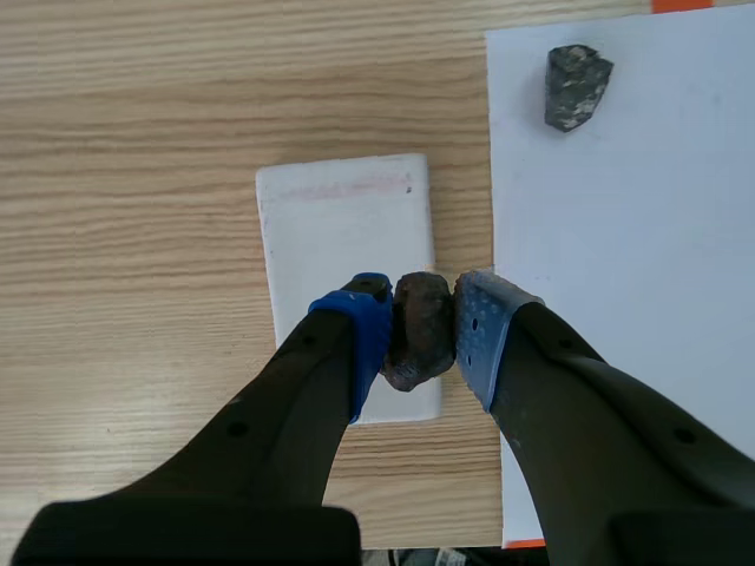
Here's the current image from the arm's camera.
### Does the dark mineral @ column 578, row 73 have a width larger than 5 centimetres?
No.

